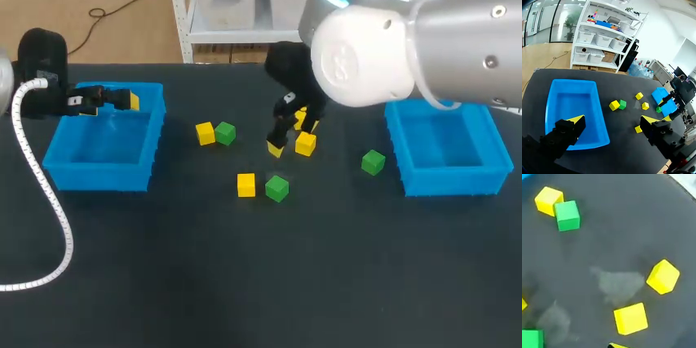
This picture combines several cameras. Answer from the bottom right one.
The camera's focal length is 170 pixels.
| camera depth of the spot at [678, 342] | 8.1 inches |
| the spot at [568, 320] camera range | 7.5 inches |
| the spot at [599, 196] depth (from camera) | 10.3 inches |
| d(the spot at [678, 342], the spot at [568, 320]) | 6.2 inches |
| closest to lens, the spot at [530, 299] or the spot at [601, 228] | the spot at [530, 299] |
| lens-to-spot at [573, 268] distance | 8.5 inches |
